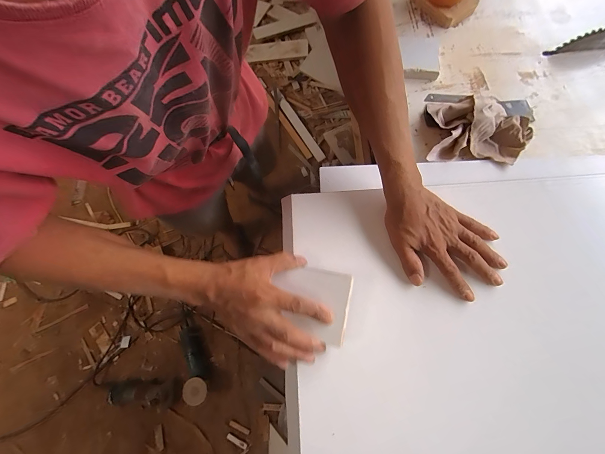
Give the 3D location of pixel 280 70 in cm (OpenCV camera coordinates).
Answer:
(-11.4, -82.2, 148.3)

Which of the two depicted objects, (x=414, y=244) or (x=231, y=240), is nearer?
(x=414, y=244)

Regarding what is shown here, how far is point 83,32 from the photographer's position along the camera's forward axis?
0.16 metres

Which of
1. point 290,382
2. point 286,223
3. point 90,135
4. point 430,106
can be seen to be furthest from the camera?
point 430,106

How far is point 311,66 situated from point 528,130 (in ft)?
4.12

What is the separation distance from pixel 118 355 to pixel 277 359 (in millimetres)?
1129

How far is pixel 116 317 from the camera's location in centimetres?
117.7

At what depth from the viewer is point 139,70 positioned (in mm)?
206

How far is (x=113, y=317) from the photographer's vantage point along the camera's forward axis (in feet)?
3.86

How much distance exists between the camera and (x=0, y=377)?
1.12 meters

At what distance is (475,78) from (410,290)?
403 mm

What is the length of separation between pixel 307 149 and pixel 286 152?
0.11 m

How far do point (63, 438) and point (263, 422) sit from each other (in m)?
0.76

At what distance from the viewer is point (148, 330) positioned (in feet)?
3.74

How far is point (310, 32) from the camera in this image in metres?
1.48

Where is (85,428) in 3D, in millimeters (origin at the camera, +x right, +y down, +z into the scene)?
(-820, 760, 1064)

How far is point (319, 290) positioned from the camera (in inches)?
13.32

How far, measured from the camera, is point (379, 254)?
37.6 cm

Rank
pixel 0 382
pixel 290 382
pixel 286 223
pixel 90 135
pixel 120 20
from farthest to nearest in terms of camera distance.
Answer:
pixel 0 382
pixel 286 223
pixel 290 382
pixel 90 135
pixel 120 20

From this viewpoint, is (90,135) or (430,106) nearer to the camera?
(90,135)

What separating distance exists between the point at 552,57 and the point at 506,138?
0.22 meters

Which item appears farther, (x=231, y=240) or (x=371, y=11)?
(x=231, y=240)

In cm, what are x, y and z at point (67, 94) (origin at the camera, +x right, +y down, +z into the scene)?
(-15.2, -8.6, 18.2)
